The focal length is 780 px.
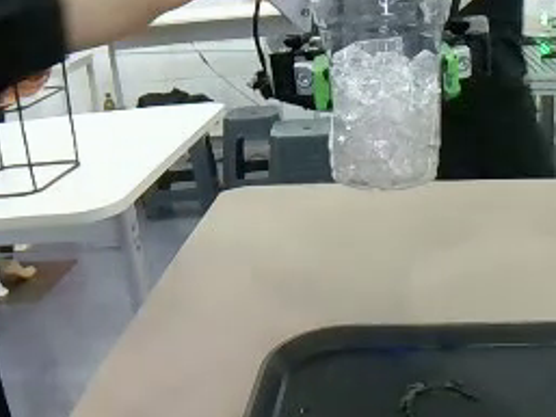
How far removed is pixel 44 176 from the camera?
1.064 m

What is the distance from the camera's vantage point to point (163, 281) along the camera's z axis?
0.716m

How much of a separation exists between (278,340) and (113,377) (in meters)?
0.128

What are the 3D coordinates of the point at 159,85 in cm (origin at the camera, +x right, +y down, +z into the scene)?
(-60.5, -61.9, 389.3)

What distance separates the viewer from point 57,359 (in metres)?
2.470

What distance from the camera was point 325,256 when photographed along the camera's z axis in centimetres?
73.4

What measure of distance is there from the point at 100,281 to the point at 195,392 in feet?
8.375

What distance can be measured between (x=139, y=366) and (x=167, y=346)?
0.103ft

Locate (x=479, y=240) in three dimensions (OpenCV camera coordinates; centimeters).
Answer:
(19.3, 3.0, 73.5)

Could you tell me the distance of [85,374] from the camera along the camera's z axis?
2.368 m

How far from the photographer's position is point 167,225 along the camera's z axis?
3322 millimetres

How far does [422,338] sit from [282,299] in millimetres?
144

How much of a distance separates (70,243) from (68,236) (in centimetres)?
242.7

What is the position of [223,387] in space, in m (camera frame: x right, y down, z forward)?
(-0.039, 0.124, 0.538)

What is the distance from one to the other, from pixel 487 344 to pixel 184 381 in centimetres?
22.0

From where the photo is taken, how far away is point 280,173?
278.7cm

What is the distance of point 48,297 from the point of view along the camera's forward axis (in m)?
2.925

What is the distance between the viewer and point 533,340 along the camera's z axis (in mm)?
540
